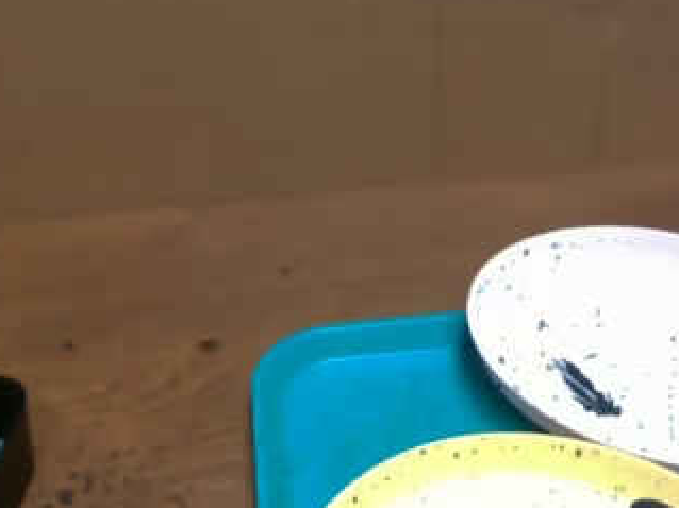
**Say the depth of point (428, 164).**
0.624 meters.

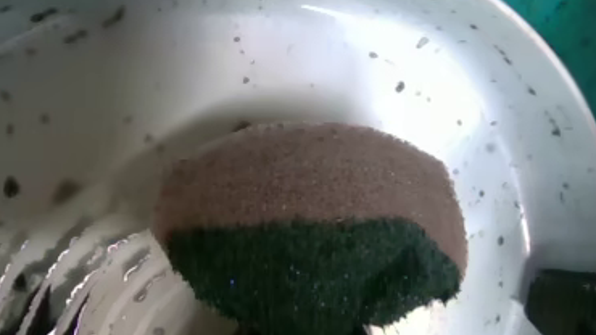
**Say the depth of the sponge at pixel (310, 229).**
0.076 meters.

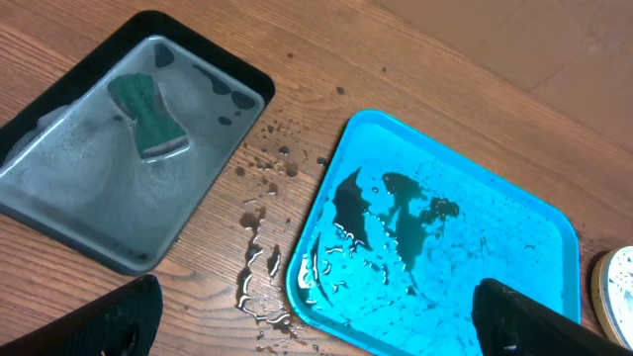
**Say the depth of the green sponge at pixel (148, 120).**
0.340 meters.

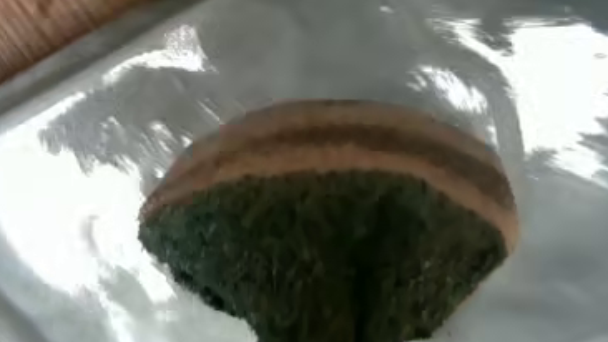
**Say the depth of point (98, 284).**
0.186 meters.

